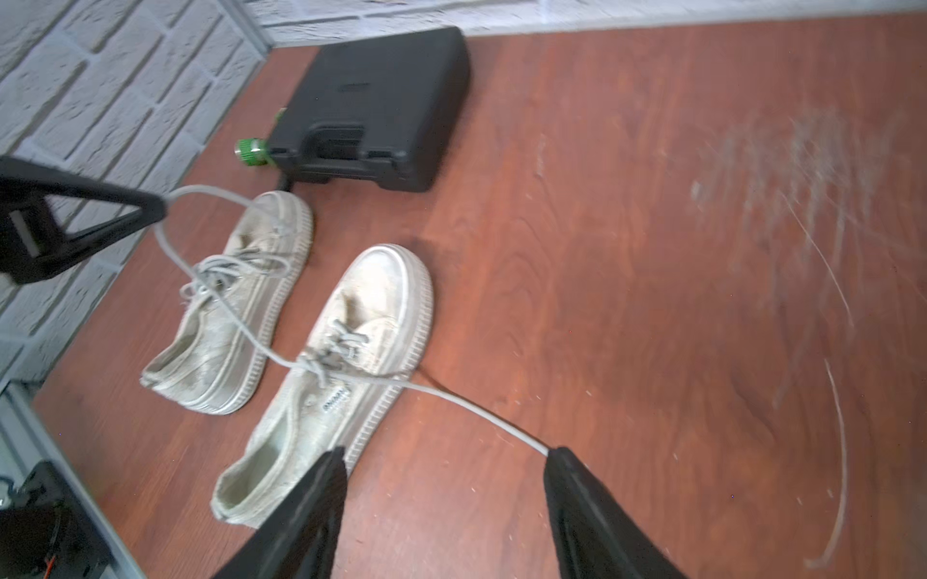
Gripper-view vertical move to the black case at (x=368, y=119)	up
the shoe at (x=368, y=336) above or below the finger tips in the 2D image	above
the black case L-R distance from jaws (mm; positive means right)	-89
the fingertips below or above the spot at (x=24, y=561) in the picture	above
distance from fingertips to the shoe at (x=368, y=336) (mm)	195
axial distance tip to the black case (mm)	330
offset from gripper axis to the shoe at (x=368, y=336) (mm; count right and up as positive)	[-69, -73]
